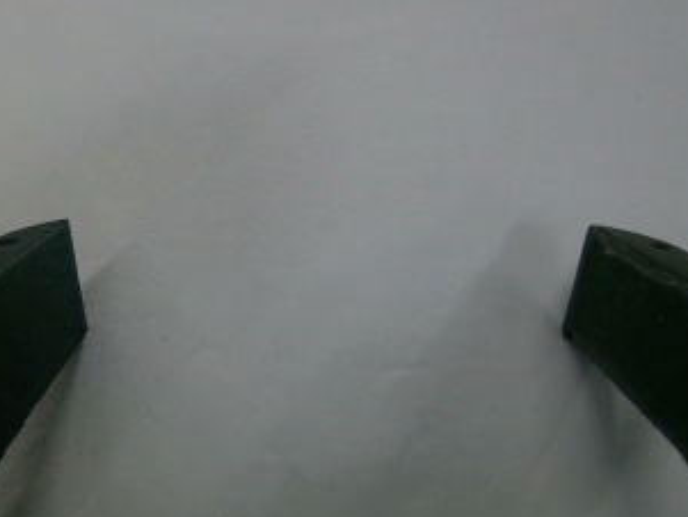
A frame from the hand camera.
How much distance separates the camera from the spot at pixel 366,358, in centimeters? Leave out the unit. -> 10
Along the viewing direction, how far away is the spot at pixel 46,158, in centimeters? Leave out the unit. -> 11
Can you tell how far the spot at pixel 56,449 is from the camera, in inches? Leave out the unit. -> 3
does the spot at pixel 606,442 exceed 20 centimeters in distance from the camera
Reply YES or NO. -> NO
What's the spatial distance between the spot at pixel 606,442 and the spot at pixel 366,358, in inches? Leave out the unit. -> 2
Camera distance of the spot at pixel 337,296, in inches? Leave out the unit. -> 4
